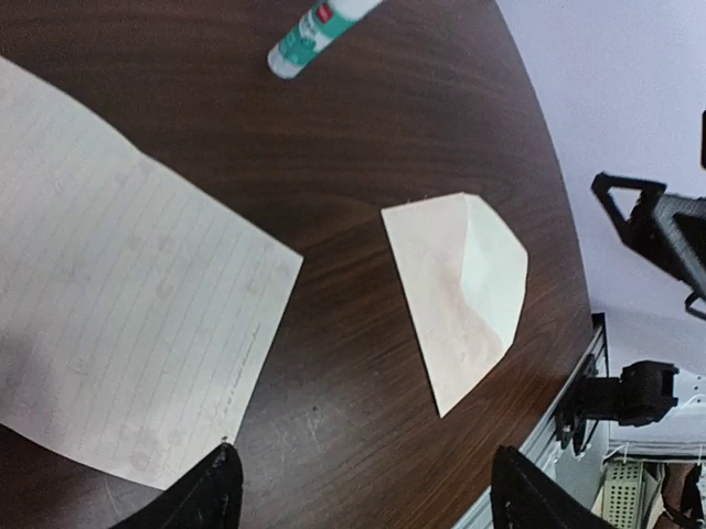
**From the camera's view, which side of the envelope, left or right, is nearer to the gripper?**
Left.

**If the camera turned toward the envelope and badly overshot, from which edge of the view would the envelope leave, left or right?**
Left.

